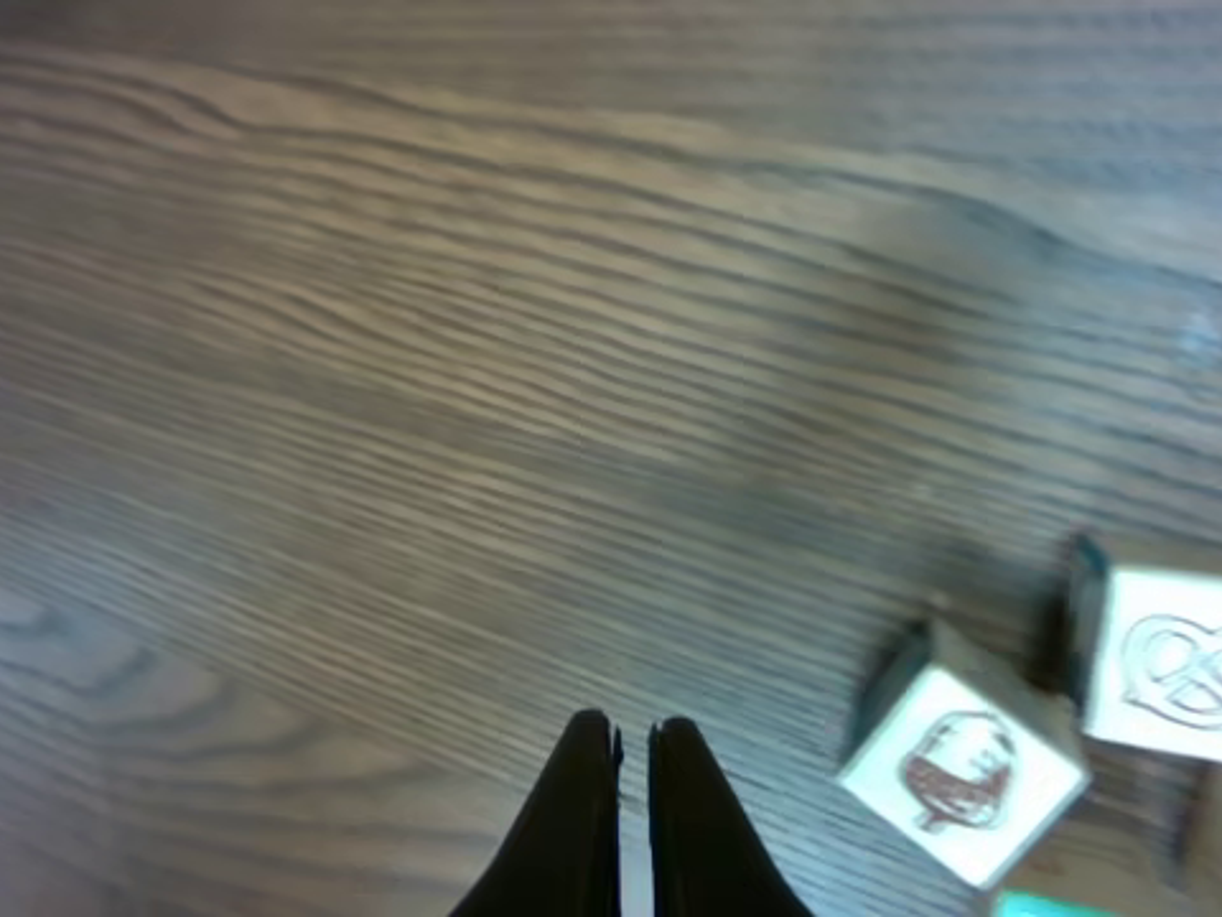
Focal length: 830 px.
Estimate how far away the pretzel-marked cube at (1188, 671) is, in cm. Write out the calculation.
True size ~ 3.0 cm
Endpoints: (1172, 752), (1208, 572)
Size in pixels = sqrt((1208 - 1172)**2 + (752 - 572)**2) = 184 px
Distance = focal length * true size / size in pixels = 830 * 3.0 / 184 = 13.5 cm
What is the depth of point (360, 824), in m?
0.218
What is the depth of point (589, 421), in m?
0.187
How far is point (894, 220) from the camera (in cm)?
16.3
